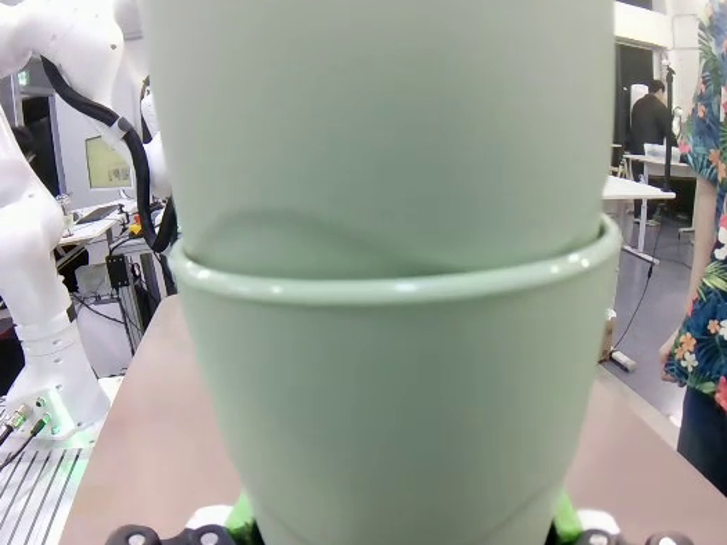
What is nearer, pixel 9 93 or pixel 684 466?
pixel 684 466

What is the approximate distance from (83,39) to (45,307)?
1.391 ft

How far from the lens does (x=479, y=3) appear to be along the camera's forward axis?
4.6 cm

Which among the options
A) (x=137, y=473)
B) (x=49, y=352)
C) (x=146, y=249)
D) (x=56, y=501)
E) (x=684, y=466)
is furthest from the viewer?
(x=146, y=249)

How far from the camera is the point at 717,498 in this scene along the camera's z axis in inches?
13.19

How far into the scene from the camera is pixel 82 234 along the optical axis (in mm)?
2293

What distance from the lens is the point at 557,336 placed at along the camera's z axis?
0.061 meters

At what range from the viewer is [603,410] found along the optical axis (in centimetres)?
49.9

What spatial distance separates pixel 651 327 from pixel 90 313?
124.75 inches

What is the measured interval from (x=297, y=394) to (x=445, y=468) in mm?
23

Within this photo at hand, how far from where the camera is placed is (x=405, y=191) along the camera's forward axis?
0.054m

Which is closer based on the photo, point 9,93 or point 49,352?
point 49,352

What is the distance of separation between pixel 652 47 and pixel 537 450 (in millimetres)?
7708

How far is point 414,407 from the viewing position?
0.199 feet

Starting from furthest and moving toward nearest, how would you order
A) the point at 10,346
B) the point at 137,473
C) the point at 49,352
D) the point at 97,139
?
1. the point at 97,139
2. the point at 10,346
3. the point at 49,352
4. the point at 137,473

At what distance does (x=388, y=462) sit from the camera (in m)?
0.064

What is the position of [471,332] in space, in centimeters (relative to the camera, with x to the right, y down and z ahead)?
(1.3, 0.7, 5.7)

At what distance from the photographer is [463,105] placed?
0.050 meters

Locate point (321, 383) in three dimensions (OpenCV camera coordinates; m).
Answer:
(-0.005, 0.014, 0.061)

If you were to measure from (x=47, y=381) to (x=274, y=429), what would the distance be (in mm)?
840

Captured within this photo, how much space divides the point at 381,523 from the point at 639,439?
1.592 ft

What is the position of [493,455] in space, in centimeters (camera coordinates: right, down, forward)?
(1.8, 2.6, 6.6)

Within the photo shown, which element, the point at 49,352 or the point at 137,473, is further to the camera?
the point at 49,352
